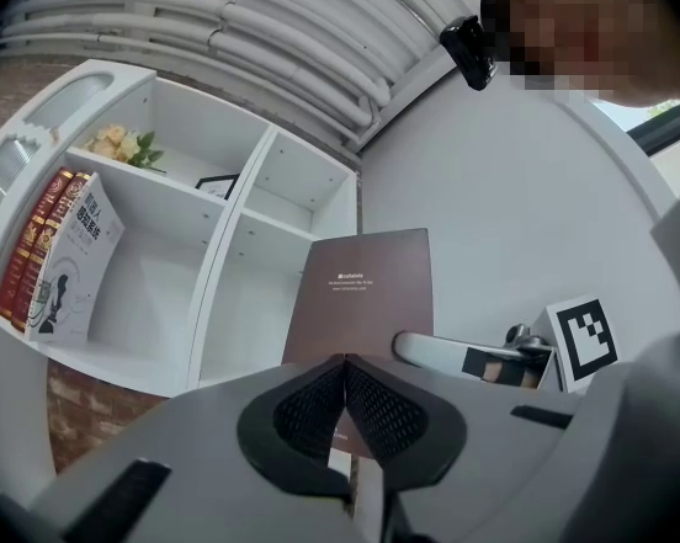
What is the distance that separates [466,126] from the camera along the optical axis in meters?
0.59

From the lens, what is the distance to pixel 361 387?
0.305 ft

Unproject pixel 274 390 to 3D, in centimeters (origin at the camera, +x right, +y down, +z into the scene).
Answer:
(-2.7, 4.9, 6.7)

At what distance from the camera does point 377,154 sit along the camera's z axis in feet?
3.58

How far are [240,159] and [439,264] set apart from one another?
76.8 centimetres

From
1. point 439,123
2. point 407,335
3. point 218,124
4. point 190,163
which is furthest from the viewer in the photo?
point 439,123

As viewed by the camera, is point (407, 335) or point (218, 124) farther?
point (218, 124)

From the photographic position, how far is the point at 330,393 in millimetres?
95

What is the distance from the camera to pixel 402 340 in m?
0.15

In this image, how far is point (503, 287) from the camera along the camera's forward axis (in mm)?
426

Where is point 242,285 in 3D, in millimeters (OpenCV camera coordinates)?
(-281, 41, 500)

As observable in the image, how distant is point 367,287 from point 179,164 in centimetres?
70.8

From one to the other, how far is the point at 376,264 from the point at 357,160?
130.6 centimetres

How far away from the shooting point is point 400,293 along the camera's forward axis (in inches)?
7.33

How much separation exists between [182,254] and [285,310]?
335 mm

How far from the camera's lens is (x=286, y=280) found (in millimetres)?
590

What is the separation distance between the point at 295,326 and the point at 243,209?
252 mm

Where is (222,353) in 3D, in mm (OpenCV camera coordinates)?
(-304, 217, 418)

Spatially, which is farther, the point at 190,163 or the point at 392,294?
the point at 190,163

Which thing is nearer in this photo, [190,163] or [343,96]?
[190,163]

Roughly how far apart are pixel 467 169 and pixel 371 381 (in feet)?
2.69

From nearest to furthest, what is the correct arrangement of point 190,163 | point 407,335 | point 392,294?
point 407,335 → point 392,294 → point 190,163

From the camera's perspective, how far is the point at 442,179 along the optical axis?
0.66 m
